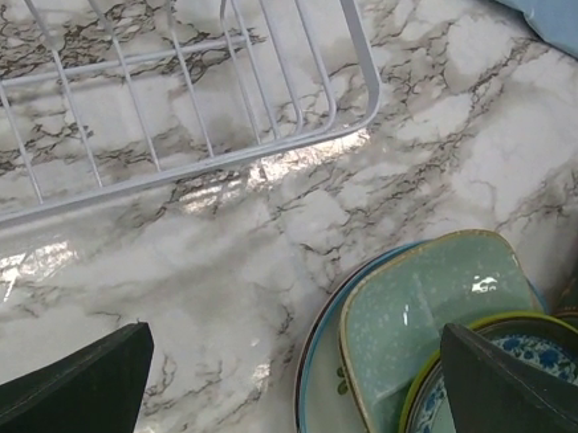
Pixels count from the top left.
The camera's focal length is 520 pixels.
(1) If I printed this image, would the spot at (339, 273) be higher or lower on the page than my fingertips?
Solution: higher
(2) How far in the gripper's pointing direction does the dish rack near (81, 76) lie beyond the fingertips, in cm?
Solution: 18.6
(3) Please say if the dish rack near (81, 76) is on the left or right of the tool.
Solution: left
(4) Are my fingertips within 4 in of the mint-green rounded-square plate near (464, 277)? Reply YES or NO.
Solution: NO
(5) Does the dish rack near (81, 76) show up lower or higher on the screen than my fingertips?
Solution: higher
